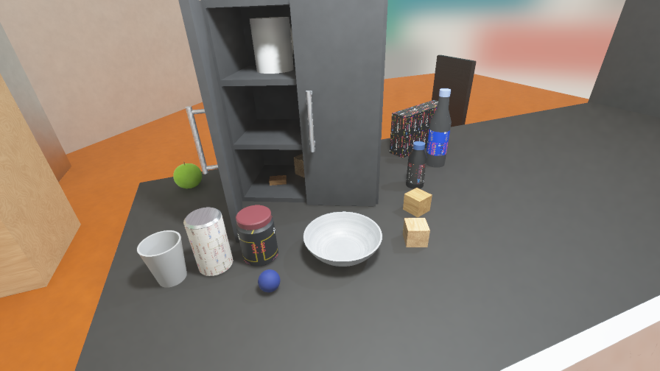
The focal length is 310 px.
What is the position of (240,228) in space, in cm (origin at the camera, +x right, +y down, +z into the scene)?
(-16.8, 8.1, 58.7)

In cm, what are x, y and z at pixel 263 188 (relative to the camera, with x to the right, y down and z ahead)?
(-18.6, 0.9, 87.1)

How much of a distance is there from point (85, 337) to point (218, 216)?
1.291 meters

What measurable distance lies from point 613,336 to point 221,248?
1.843 feet

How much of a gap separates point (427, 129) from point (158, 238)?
0.868m

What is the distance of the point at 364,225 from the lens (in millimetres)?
680

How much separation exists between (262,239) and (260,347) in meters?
0.187

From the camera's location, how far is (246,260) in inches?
24.43

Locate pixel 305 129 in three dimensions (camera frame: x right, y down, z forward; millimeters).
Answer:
(-56, -126, 709)

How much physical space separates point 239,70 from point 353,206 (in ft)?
1.479

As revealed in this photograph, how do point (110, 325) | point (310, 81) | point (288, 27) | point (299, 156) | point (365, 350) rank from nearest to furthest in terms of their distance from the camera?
point (365, 350) < point (110, 325) < point (310, 81) < point (288, 27) < point (299, 156)

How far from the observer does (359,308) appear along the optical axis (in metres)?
0.531

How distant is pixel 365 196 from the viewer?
780 millimetres

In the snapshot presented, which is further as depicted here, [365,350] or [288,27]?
[288,27]

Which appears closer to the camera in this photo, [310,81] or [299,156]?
[310,81]

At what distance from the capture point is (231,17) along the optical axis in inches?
29.08

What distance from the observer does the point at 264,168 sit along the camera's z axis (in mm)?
980

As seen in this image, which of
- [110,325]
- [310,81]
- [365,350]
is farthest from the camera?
[310,81]

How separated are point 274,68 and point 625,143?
121.4 cm

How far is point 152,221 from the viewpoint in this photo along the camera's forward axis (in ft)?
2.547

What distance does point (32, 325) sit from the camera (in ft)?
4.601

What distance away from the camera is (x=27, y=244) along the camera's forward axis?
152.8cm

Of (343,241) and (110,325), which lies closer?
(110,325)
